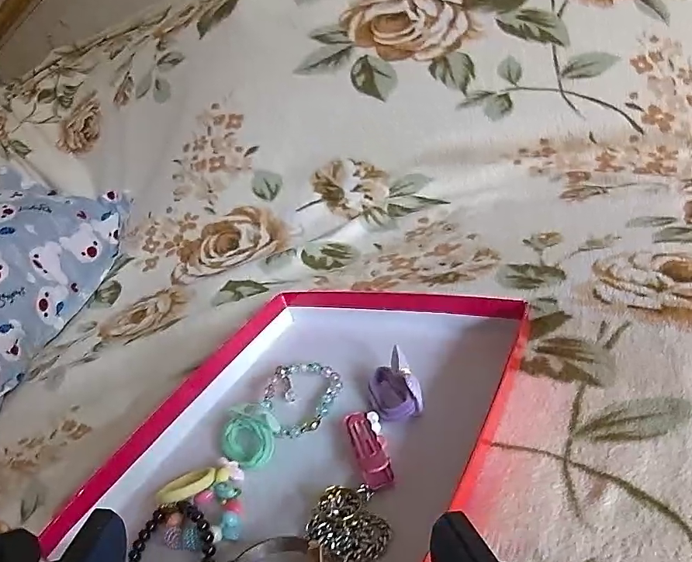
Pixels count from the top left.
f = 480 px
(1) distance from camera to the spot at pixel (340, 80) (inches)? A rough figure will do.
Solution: 23 inches
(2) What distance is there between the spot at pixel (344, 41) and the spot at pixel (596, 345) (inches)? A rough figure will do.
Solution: 19 inches
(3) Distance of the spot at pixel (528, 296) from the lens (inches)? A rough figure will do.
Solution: 14 inches
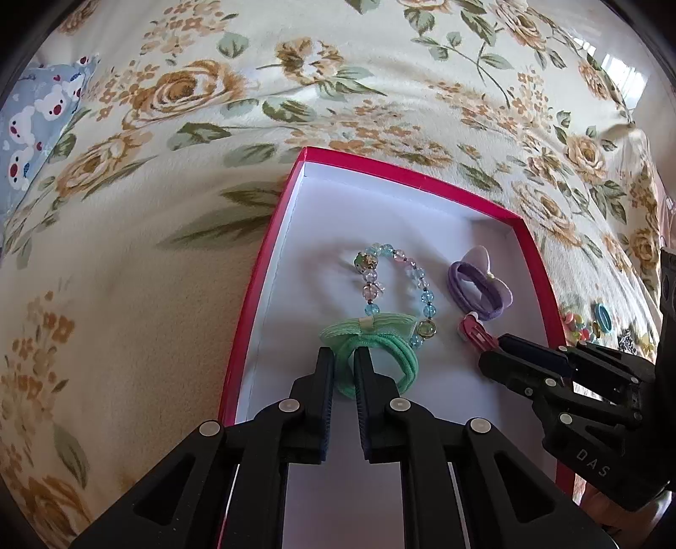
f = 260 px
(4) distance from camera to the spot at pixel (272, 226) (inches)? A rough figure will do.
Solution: 5 inches
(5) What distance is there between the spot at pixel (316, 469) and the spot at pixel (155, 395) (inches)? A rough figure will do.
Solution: 4 inches
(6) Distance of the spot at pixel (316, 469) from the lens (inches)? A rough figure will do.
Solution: 4 inches
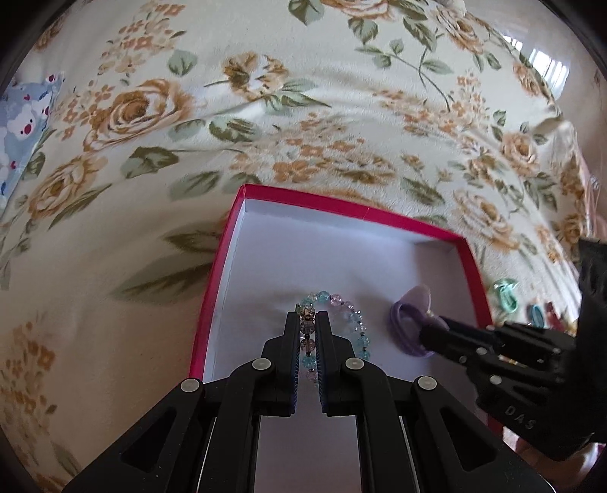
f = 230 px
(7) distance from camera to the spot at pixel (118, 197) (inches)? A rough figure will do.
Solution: 7 inches
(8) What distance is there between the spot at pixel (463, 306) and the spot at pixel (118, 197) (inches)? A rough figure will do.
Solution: 14 inches
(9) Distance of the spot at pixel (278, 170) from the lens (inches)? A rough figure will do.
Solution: 9 inches
